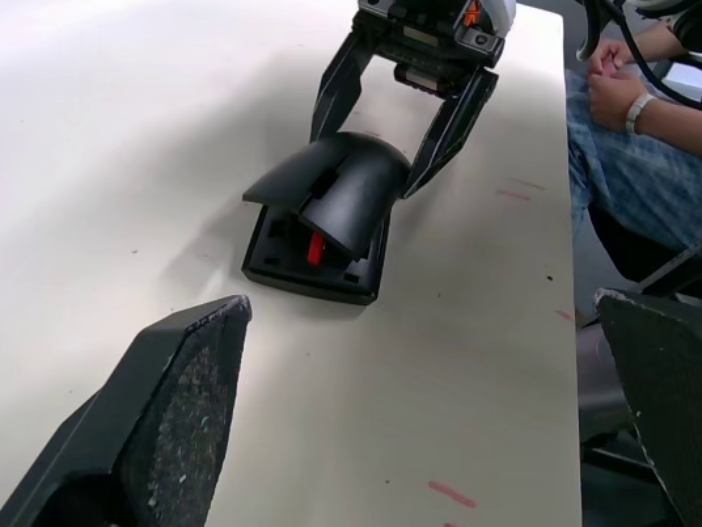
In this image, the seated person @ (689, 140) is behind pixel (159, 306) by roughly 588 millimeters.
Measured point to point, the seated person @ (689, 140) and pixel (159, 306) are 878 millimeters apart.
In camera coordinates, pixel (295, 522) has a depth of 152 millimeters.
Pixel (177, 118) appears at a camera distance of 302 millimeters.
